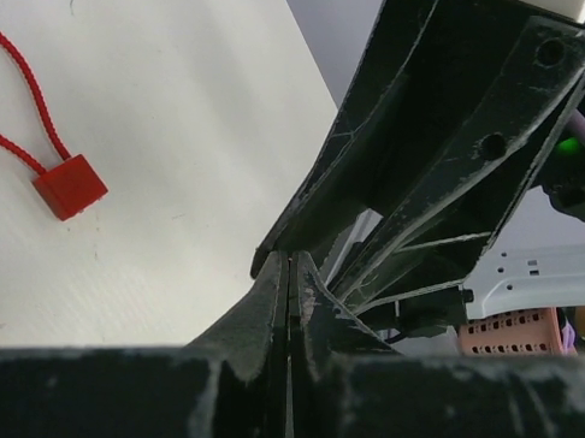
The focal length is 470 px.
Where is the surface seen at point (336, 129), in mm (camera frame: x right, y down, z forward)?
(16, -32, 166)

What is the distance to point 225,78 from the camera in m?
0.481

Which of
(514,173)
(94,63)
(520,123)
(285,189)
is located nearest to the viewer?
(520,123)

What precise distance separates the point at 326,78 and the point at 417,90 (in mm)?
596

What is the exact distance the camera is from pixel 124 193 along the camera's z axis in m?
0.344

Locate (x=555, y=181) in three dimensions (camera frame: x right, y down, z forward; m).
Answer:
(0.144, -0.021, 0.253)

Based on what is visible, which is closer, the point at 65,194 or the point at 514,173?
the point at 514,173

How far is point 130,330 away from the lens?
1.062ft

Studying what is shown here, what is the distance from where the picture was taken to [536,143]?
0.157 m

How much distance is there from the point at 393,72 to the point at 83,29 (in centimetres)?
28.0

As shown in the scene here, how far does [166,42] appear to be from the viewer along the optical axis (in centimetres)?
41.8

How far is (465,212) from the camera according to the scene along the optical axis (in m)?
0.179

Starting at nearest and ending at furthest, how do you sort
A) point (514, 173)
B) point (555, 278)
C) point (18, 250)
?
point (514, 173), point (18, 250), point (555, 278)

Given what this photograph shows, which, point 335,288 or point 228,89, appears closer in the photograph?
point 335,288

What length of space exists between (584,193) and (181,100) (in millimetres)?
320

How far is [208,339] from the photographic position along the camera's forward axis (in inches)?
3.20

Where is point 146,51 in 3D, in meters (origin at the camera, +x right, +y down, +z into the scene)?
(-0.125, -0.143, 0.394)

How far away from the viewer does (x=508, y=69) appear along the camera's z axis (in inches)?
5.64

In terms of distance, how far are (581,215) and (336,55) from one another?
53.3cm

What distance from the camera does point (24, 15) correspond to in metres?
0.307

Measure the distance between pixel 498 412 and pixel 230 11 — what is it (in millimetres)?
550

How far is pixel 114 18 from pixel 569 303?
0.479 meters

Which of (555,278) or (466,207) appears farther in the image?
(555,278)
